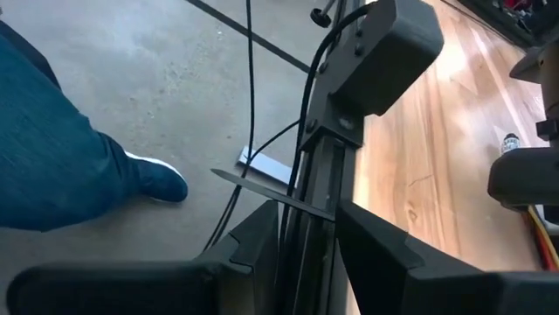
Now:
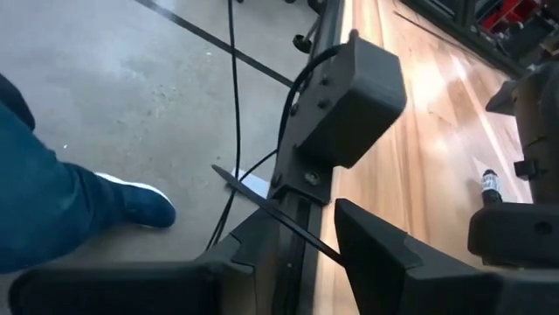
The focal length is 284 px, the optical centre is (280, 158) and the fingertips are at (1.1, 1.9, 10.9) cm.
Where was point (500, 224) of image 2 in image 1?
[521, 165]
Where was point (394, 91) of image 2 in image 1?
[431, 34]
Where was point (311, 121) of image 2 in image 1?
[346, 68]
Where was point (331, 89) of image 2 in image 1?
[365, 39]
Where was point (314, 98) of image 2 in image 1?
[348, 50]
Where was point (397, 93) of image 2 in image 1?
[434, 36]
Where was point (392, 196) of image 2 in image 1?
[418, 147]
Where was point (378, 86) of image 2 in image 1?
[417, 28]
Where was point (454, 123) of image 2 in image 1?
[474, 91]
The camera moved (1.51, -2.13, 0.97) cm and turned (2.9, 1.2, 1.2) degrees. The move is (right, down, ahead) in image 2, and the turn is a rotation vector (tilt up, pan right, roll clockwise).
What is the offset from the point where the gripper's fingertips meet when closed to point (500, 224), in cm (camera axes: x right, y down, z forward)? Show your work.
In image 1: (521, 165)
Lens distortion: small
Corrected for the turn = (521, 165) rotated by (-2.9, -1.2, -1.2) degrees = (512, 174)
Parallax in y = 174 − 224 = -50 px
Pixels from centre = 174 − 158 = 16 px
Depth = (focal length × move down − pixels from centre × move ahead) ÷ parallax = (284 × (-2.13) − 16 × 0.97) ÷ (-50) = (-604.92 − 15.52) ÷ (-50) = -620.44 ÷ (-50) = 12.4 cm
Right of the camera = (x − centre x) × depth ÷ focal length = (500 − 280) × 12.4 ÷ 284 = 9.6 cm
Down from the camera = (y − centre y) × depth ÷ focal length = (224 − 158) × 12.4 ÷ 284 = 2.9 cm
From the fingertips = (right, down, depth) − fingertips = (9.6, 2.9, 12.4) − (1.1, 1.9, 10.9) = (8.5, 1.0, 1.5) cm
Is that point where the fingertips would close? no
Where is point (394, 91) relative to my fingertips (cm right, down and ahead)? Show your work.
In image 1: (431, 34)
Lens distortion: small
Corrected for the turn = (431, 34) rotated by (-2.9, -1.2, -1.2) degrees = (418, 49)
Parallax in y = 49 − 91 = -42 px
Pixels from centre = 49 − 158 = -109 px
Depth = (focal length × move down − pixels from centre × move ahead) ÷ parallax = (284 × (-2.13) − (-109) × 0.97) ÷ (-42) = (-604.92 − (-105.73)) ÷ (-42) = -499.19 ÷ (-42) = 11.9 cm
Right of the camera = (x − centre x) × depth ÷ focal length = (394 − 280) × 11.9 ÷ 284 = 4.8 cm
Down from the camera = (y − centre y) × depth ÷ focal length = (91 − 158) × 11.9 ÷ 284 = -2.8 cm
From the fingertips = (right, down, depth) − fingertips = (4.8, -2.8, 11.9) − (1.1, 1.9, 10.9) = (3.7, -4.7, 1.0) cm
Is that point where the fingertips would close? no
